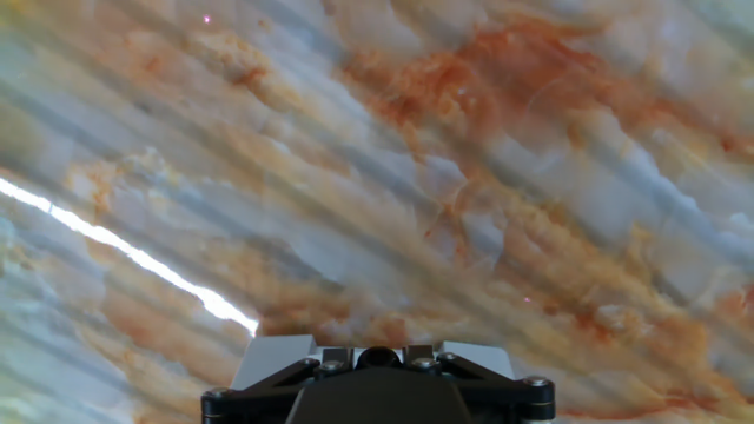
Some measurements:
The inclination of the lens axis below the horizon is 64°.
